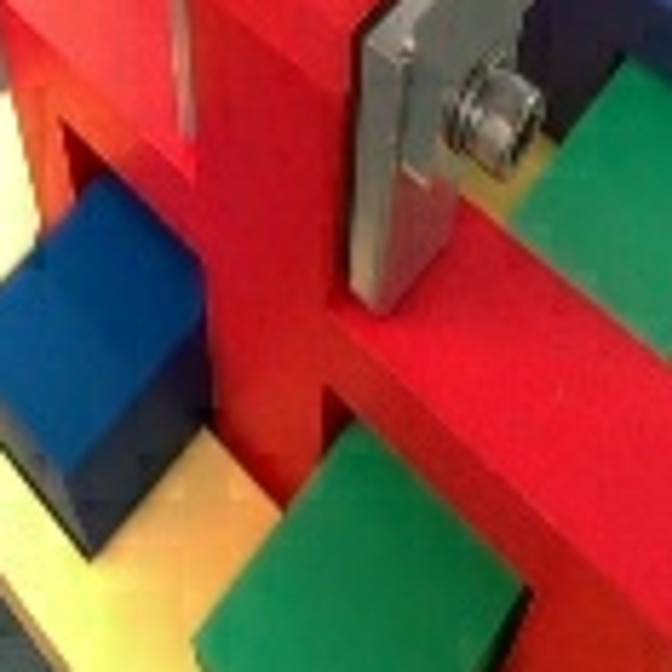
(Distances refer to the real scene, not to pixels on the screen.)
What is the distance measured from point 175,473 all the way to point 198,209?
53 millimetres

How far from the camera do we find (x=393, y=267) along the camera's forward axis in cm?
13.5

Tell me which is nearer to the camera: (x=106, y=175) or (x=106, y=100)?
(x=106, y=100)

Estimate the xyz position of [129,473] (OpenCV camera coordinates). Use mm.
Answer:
(-42, 21, 178)

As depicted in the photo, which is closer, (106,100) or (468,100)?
(468,100)

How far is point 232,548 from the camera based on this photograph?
184mm

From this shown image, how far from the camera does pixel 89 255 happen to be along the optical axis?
0.598 feet

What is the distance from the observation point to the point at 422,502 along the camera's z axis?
15.9cm

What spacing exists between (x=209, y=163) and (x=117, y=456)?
0.051m

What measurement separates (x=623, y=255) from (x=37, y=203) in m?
0.136

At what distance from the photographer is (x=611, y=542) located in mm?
127

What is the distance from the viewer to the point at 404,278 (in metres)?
0.140

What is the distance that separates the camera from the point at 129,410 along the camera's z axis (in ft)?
0.553

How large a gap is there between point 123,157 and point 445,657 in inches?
3.52

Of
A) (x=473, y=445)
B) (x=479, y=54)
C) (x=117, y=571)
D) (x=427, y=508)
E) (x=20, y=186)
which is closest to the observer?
(x=479, y=54)

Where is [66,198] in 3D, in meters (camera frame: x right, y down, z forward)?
(-0.062, -0.024, 0.201)

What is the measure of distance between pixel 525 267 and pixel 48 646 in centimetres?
11.8

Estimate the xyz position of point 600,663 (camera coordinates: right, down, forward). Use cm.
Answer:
(3.9, 3.7, 13.6)

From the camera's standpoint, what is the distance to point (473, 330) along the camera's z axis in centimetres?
14.2

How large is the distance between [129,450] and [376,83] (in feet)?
0.279

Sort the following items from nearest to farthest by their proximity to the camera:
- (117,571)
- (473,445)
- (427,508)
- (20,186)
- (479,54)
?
(479,54) → (473,445) → (427,508) → (117,571) → (20,186)

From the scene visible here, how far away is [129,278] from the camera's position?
0.180 meters

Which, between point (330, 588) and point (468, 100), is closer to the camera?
point (468, 100)
